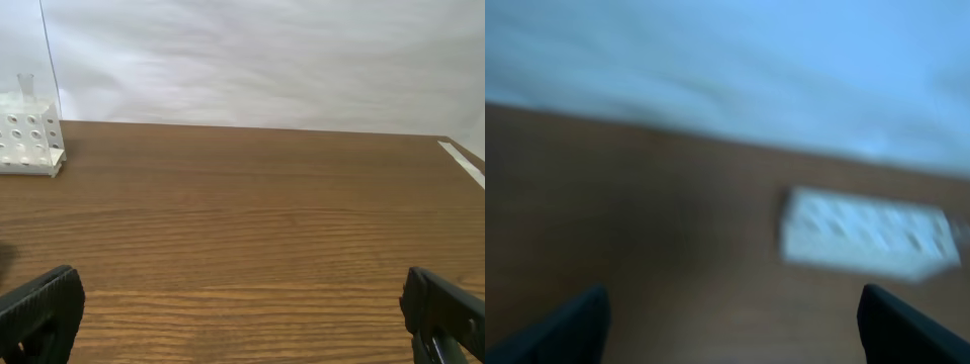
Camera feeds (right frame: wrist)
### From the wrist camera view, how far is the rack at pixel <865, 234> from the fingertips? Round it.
12 inches.

